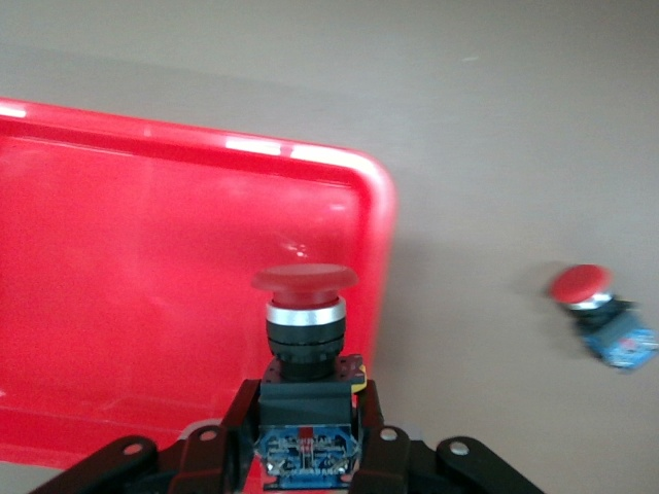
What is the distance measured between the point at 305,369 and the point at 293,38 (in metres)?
0.243

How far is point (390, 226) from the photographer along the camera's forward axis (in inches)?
11.86

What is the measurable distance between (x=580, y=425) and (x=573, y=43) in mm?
295

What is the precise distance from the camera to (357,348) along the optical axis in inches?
11.22

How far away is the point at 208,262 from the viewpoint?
30.4cm

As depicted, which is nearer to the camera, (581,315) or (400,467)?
(400,467)

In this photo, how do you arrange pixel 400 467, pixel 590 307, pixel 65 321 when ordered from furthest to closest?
1. pixel 65 321
2. pixel 590 307
3. pixel 400 467

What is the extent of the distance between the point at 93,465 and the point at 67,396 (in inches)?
10.81

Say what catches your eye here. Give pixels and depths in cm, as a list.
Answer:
- red-capped button (306, 329): 13.1 cm
- red tray (124, 258): 30.4 cm

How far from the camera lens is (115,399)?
320 millimetres

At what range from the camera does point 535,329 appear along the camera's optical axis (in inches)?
12.29

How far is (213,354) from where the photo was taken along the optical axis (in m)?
0.314

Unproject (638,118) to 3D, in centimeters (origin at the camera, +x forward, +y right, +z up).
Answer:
(28.9, 22.4, 9.7)

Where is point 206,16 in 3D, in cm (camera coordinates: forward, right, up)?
(28.1, -9.0, 16.6)

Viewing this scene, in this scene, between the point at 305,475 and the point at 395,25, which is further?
the point at 395,25

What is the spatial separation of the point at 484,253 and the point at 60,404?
0.359m

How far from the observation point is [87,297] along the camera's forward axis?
30.9cm

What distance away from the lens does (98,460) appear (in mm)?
103
